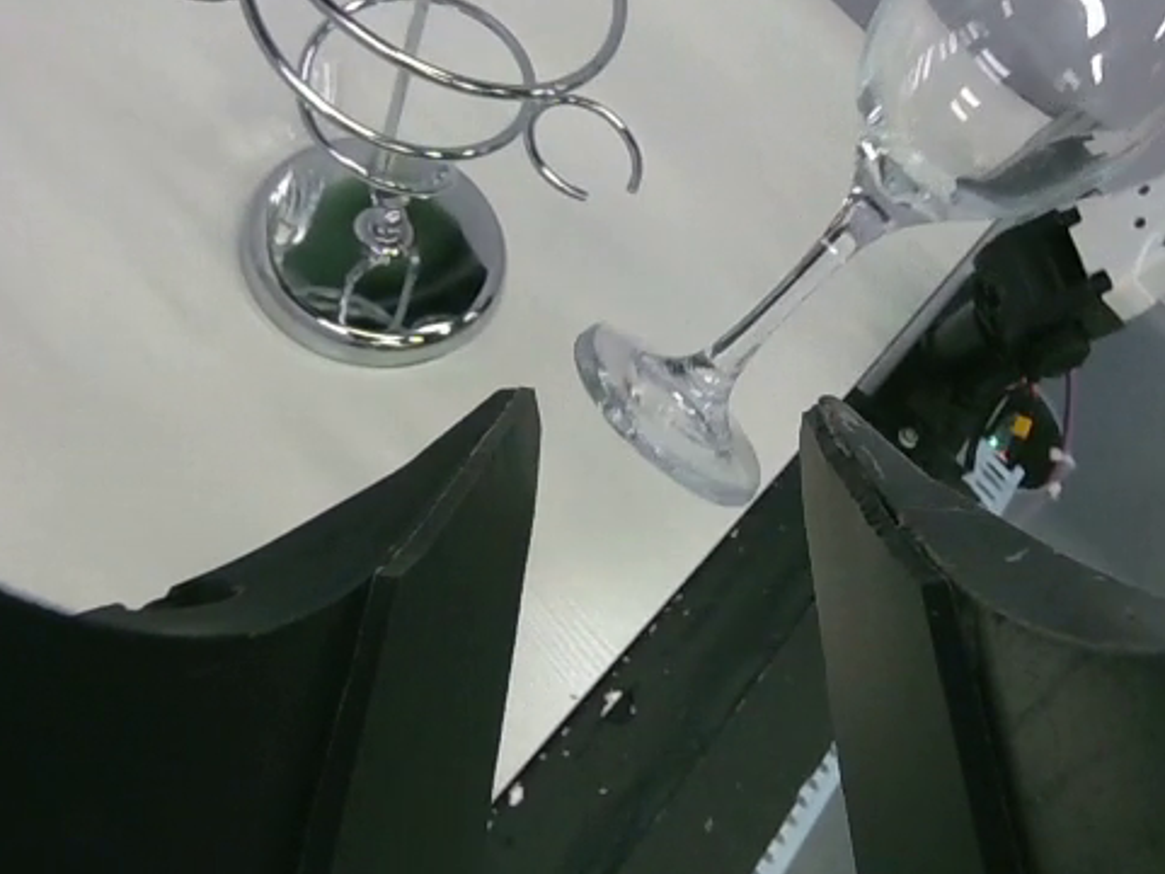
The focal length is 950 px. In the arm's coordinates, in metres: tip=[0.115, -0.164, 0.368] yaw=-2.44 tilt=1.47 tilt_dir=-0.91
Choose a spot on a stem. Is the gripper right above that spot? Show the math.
Stem: pixel (865, 221)
Spot straight below the gripper: (365, 746)
Gap right in the picture ~ 0.078 m
Gap up in the picture ~ 0.097 m
Picture right, in the arm's axes = (cos(yaw), sin(yaw)) = (cos(-2.44), sin(-2.44)) = (-0.764, -0.645)
Picture up, in the arm's axes = (-sin(yaw), cos(yaw)) = (0.645, -0.764)
Move = gap right * picture right + gap up * picture up = 0.078 * (-0.764, -0.645) + 0.097 * (0.645, -0.764) = (0.003, -0.124) m
New position = tip + move = (0.115, -0.164) + (0.003, -0.124) = (0.118, -0.288) m
Length of the move = sqrt(0.003**2 + (-0.124)**2) = 0.124 m
Lined up (within 0.02 m)? 0.124 >= 0.02, so no
